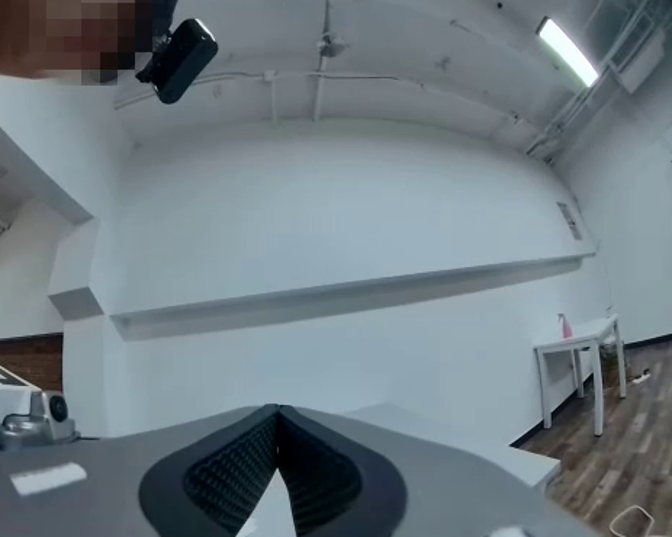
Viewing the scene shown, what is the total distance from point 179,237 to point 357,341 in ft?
4.27

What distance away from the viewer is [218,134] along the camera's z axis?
1590 mm

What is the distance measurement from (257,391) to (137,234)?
1.31m

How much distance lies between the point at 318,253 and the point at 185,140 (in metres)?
1.60

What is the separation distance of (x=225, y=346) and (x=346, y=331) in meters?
0.73

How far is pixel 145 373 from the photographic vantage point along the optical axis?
2.939ft

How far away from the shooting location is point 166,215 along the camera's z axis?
1187 millimetres

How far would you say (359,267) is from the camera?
4.332 feet

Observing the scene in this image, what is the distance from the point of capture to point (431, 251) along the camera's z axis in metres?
1.49

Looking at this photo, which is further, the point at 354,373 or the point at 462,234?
the point at 462,234

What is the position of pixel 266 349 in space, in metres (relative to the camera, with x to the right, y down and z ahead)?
(-0.393, 0.465, 1.150)

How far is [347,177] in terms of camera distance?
1614 millimetres

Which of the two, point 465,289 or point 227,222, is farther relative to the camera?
point 465,289

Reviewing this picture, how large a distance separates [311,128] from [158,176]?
1.34 m

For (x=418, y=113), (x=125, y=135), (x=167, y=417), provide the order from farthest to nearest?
(x=418, y=113) → (x=125, y=135) → (x=167, y=417)

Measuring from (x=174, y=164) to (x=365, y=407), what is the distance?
2217 mm

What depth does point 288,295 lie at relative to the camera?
125.2cm

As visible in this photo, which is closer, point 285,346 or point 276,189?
point 285,346

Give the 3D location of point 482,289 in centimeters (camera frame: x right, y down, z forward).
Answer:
(118.7, 13.8, 167.0)

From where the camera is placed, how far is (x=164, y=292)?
99.3 cm

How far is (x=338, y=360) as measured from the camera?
121.8 cm

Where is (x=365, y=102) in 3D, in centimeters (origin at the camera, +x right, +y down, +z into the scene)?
(33.1, -155.8, 187.8)

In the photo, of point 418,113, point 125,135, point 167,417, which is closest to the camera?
point 167,417
